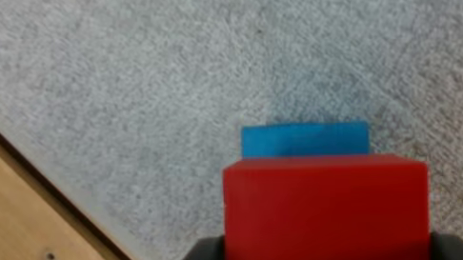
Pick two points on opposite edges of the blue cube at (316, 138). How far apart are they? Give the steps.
True size ~ 4.1 cm
Opposite edges: (241, 141), (370, 137)
Apparent size = sqrt((370 - 241)**2 + (141 - 137)**2) = 129 px
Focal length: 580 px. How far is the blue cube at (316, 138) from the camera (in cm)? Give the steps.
Depth = focal length * true size / apparent size = 580 * 4.1 / 129 = 18.4 cm
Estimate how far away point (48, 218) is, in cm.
23.9
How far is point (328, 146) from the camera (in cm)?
18.1
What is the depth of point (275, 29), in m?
0.219
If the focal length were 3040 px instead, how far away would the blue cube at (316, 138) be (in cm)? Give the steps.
Depth = focal length * true size / apparent size = 3040 * 4.1 / 129 = 96.6 cm
